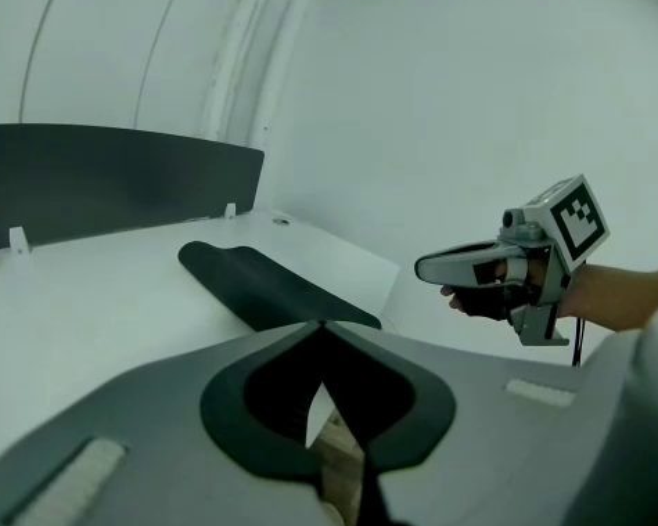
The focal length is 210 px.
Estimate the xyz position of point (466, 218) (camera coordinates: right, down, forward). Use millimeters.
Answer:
(476, -140, 644)

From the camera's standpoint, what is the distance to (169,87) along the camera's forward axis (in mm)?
363

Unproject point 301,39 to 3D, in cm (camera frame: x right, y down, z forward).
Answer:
(-11.2, -98.3, 60.1)

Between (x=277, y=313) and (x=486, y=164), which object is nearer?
(x=277, y=313)

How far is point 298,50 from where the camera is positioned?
62.0cm

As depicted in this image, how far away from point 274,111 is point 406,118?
49.1 centimetres

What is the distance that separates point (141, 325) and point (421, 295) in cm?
84.4

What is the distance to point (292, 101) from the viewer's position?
28.59 inches

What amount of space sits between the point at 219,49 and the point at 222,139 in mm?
306

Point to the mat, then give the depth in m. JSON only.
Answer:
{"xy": [262, 285], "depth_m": 0.364}

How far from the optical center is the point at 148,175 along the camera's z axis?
1.222ft

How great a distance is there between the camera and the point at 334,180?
0.787m

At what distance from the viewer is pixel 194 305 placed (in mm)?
326

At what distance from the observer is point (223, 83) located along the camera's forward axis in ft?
1.382

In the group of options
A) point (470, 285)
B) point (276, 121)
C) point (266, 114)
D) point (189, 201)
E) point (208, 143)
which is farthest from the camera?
point (276, 121)

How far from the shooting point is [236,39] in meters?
0.355

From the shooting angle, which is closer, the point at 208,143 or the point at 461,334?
the point at 208,143

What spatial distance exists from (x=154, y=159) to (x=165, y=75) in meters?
0.269
